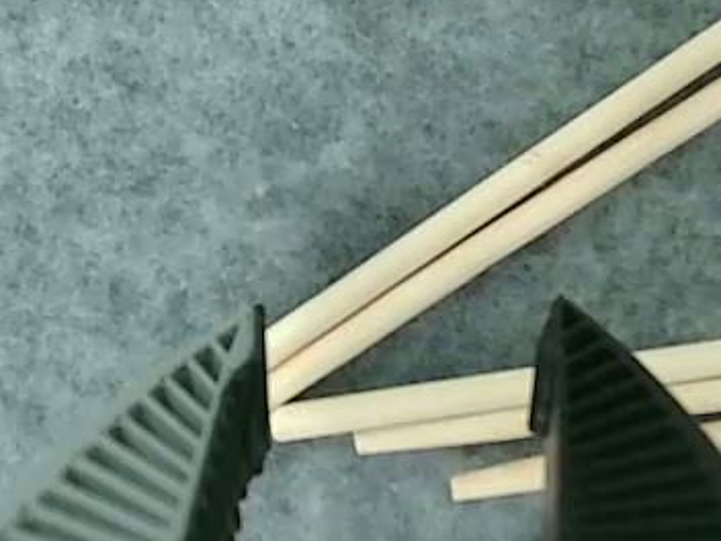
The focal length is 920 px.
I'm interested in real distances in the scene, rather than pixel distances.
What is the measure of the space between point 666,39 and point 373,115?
48mm

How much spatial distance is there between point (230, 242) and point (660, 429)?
71 mm

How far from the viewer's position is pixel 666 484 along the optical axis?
0.326ft

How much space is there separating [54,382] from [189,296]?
25 mm

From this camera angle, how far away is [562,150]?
14.0 centimetres

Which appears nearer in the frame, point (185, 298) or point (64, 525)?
point (64, 525)

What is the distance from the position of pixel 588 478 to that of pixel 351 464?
2.18 inches

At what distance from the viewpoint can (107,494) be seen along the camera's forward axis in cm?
9.3

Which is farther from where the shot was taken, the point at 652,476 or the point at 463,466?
the point at 463,466

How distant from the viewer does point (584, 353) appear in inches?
4.76

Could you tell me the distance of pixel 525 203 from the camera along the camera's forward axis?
5.54 inches

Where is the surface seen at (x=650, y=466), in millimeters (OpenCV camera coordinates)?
(32, 21, 102)

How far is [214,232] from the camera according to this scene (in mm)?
146

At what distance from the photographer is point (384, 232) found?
0.479 feet

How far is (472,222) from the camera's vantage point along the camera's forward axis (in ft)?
0.461

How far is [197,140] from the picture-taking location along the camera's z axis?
0.144m

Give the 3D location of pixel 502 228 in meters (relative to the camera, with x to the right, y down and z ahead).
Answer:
(0.022, -0.006, 0.141)

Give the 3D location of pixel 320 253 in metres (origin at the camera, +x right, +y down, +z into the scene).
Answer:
(-0.006, -0.003, 0.146)

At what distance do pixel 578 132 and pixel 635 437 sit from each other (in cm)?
5.2

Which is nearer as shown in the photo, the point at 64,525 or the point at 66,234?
the point at 64,525

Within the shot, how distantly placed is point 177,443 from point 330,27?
72 millimetres
